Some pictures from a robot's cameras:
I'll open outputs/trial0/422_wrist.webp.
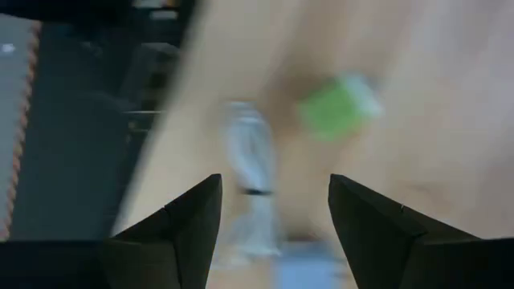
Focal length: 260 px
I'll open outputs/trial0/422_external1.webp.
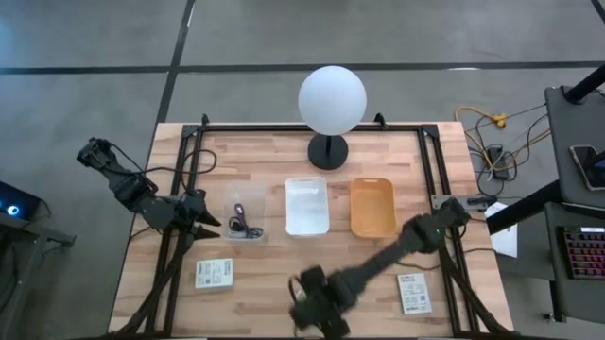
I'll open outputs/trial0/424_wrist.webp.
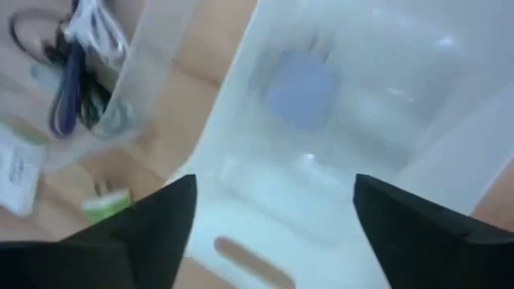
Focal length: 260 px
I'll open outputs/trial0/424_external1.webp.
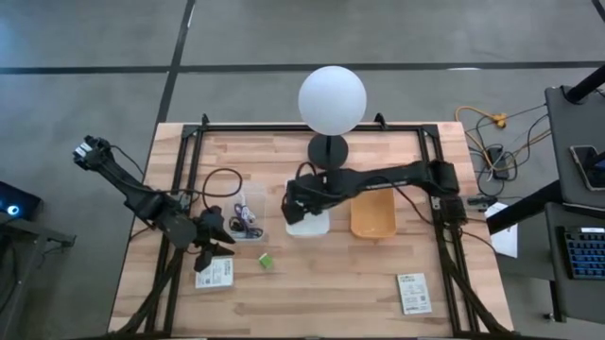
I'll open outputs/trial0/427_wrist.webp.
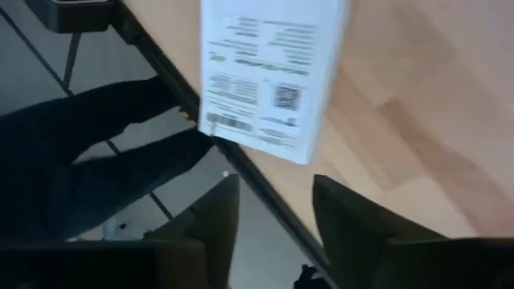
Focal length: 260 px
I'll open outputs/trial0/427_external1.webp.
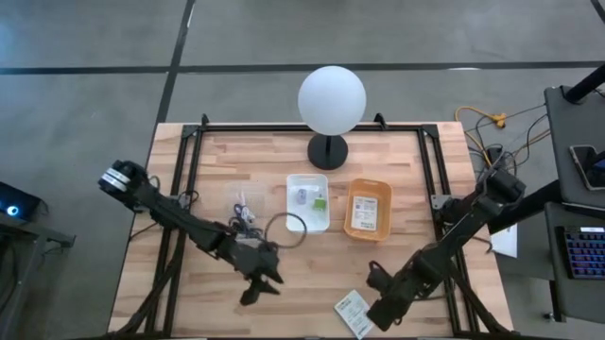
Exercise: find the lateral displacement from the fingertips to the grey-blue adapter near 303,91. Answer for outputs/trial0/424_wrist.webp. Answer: Right: 3cm.
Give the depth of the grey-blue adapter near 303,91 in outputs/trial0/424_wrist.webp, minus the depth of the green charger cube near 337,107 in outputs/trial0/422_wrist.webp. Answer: 3cm.
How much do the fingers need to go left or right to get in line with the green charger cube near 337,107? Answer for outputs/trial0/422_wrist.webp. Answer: Right: 4cm.
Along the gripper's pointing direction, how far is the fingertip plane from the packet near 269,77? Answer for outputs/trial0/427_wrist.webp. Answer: 6cm.
